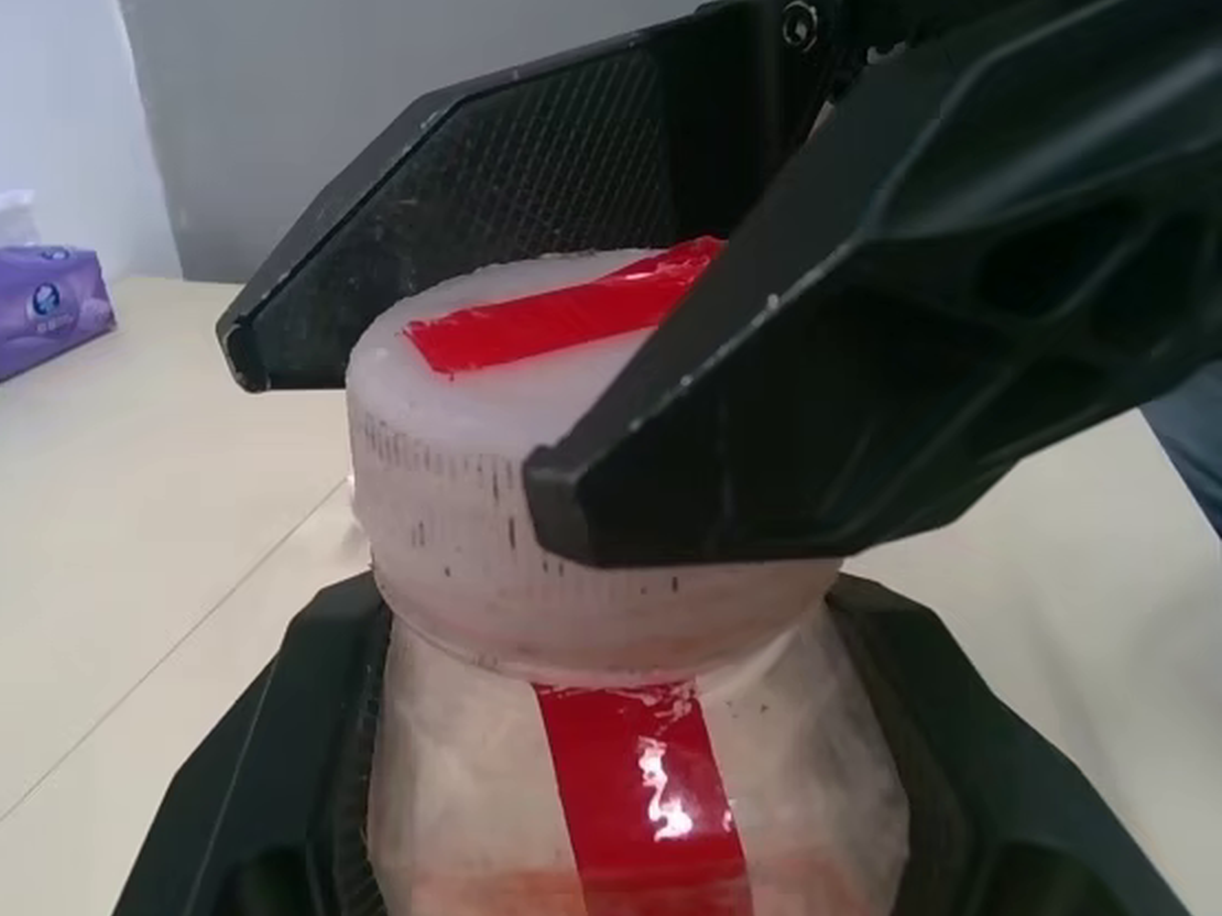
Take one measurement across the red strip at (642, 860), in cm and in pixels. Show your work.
True span ≈ 1.1 cm
Endpoints: (581, 874), (738, 839)
Span in the image = √((738 − 581)² + (874 − 839)²) = 161 px
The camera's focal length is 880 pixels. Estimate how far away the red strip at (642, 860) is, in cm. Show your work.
Distance = focal length × true span ÷ span in the image = 880 × 1.1 ÷ 161 = 6.0 cm
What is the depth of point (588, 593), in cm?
6.0
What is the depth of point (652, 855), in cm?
6.0
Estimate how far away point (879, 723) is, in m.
0.068
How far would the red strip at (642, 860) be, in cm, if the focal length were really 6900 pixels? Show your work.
Distance = focal length × true span ÷ span in the image = 6900 × 1.1 ÷ 161 = 47.1 cm
